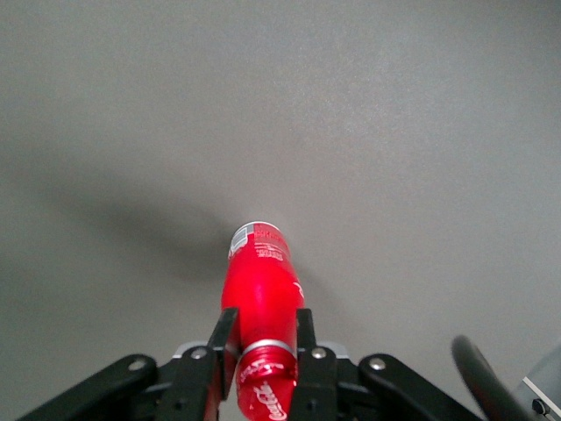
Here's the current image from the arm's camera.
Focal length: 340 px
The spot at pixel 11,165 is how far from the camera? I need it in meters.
0.262
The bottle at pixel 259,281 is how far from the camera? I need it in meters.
0.184
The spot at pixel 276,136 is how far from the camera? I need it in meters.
0.281
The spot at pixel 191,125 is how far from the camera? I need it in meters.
0.271
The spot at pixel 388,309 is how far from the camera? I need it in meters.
0.333
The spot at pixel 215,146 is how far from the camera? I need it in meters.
0.277
